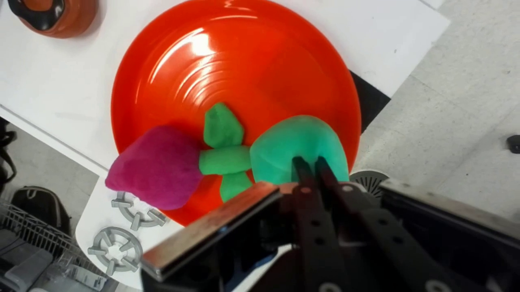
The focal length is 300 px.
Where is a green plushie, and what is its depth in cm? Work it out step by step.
Position in the image: (302, 136)
Endpoints: (249, 151), (342, 147)
Apparent span = √((342 - 249)² + (151 - 147)²) = 93 px
Physical span ≈ 5.7 cm
Depth = focal length · physical span / apparent span = 300 · 5.7 / 93 = 18.4 cm
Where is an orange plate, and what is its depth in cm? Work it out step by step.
Position in the image: (235, 52)
Endpoints: (118, 71), (354, 88)
Apparent span = √((354 - 118)² + (88 - 71)²) = 237 px
Physical span ≈ 16.7 cm
Depth = focal length · physical span / apparent span = 300 · 16.7 / 237 = 21.1 cm
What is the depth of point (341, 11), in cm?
19.9
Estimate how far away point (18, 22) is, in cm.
23.5
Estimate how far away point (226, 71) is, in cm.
21.9
